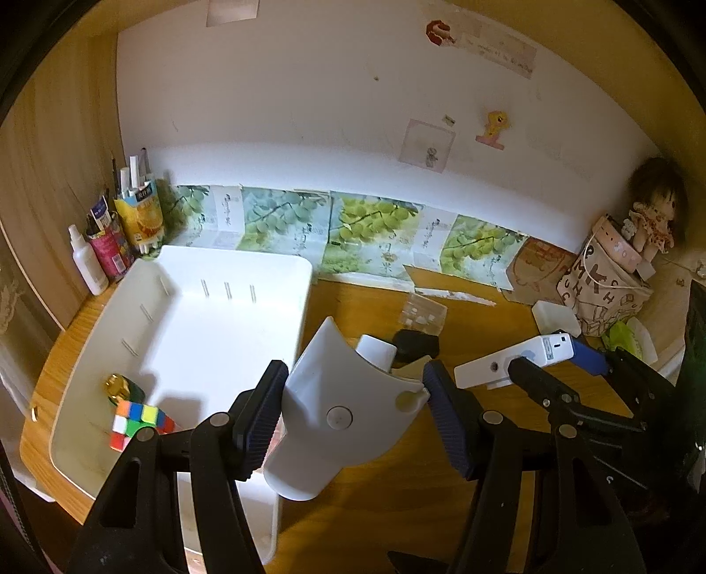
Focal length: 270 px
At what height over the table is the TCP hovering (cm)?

Approx. 17.2cm

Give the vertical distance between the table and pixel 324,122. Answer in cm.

Approx. 21.0cm

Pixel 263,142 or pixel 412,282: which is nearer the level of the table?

Pixel 412,282

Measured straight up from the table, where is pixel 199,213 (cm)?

Approx. 3.4cm

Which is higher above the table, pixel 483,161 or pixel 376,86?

Pixel 376,86

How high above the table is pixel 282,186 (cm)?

Approx. 10.0cm

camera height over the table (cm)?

Approx. 29.1cm

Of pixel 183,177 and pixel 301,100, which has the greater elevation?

Pixel 301,100

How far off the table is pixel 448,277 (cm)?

Approx. 0.0cm

